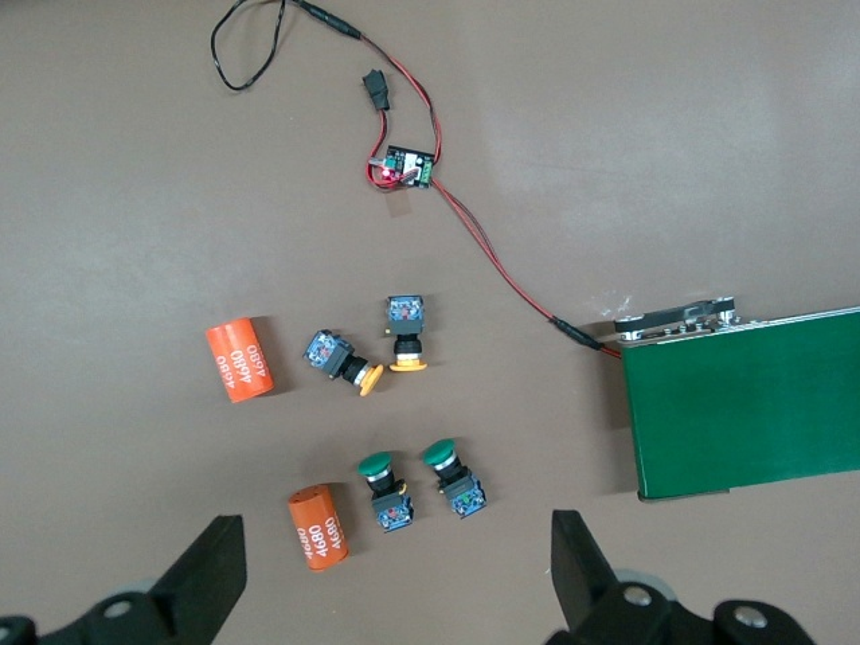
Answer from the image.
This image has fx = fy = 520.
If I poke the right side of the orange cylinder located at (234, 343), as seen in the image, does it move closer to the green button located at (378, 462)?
No.
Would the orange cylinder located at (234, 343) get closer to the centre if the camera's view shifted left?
Yes.
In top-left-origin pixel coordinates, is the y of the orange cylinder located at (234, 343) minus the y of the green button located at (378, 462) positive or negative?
Negative.
